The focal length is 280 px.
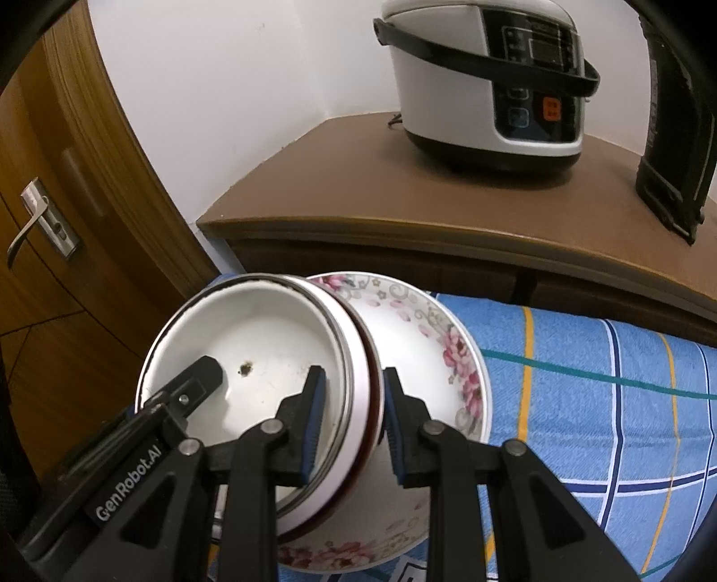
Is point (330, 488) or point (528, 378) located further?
point (528, 378)

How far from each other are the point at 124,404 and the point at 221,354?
484 mm

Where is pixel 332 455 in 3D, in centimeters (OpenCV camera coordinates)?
(-0.5, 4.4, 7.3)

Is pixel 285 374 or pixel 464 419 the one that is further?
pixel 285 374

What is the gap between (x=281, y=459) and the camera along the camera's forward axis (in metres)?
0.07

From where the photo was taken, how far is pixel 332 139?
383 millimetres

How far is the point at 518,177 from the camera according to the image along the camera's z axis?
21.3 cm

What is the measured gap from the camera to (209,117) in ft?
0.88

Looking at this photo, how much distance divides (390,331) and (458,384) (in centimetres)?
5.4

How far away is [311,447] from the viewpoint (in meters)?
0.08

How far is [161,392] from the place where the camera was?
9.8 centimetres

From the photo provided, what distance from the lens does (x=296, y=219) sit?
24.2 cm

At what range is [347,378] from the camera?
0.279 ft

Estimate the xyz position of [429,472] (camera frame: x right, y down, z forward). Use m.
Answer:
(0.022, 0.046, 0.064)

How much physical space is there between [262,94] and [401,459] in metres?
0.49

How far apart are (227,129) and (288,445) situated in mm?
402

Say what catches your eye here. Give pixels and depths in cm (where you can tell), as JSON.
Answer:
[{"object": "blue checked cloth", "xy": [605, 381]}, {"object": "floral plate", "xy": [448, 354], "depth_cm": 13.6}]

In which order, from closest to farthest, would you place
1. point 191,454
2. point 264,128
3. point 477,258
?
point 191,454
point 477,258
point 264,128
